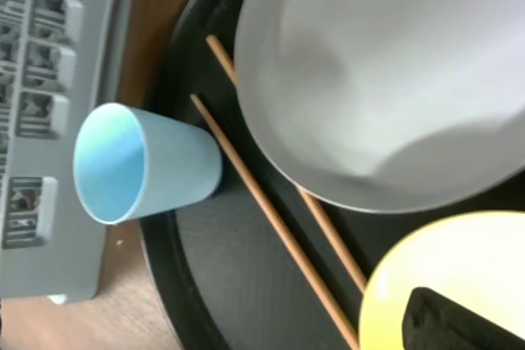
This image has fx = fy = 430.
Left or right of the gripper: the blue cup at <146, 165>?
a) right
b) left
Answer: b
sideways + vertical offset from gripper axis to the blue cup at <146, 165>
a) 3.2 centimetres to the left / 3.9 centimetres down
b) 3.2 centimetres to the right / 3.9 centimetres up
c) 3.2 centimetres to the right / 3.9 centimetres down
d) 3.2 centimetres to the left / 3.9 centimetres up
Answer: a
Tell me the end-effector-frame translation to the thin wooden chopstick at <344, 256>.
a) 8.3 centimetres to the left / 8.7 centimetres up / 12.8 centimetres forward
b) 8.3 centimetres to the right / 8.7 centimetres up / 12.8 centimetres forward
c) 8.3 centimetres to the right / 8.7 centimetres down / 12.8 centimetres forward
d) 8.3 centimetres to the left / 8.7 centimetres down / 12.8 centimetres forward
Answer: c
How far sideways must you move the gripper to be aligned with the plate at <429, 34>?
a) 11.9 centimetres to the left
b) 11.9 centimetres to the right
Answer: b
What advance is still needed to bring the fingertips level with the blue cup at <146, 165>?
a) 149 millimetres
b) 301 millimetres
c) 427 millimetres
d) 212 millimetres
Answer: a
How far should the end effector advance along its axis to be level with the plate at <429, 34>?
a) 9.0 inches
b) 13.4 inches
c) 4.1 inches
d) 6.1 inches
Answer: d
